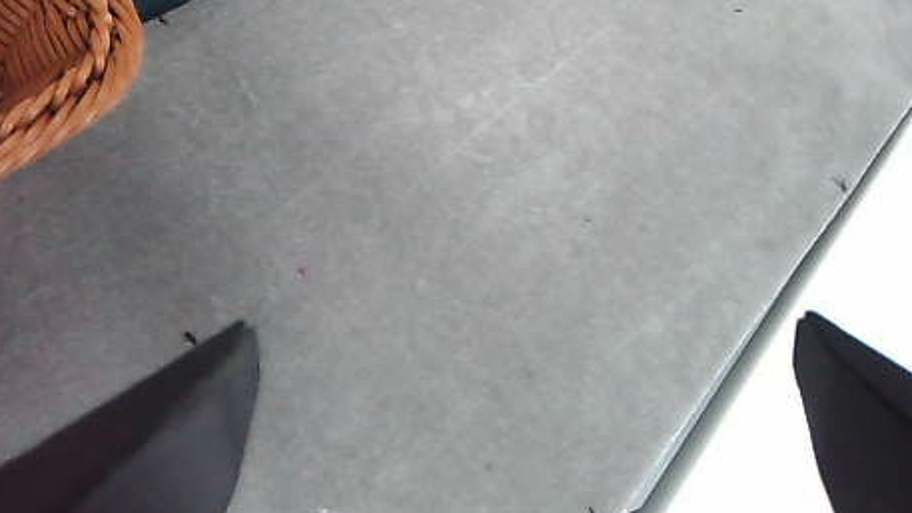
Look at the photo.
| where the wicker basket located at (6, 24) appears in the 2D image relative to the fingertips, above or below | above |
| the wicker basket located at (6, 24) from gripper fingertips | 246 mm |
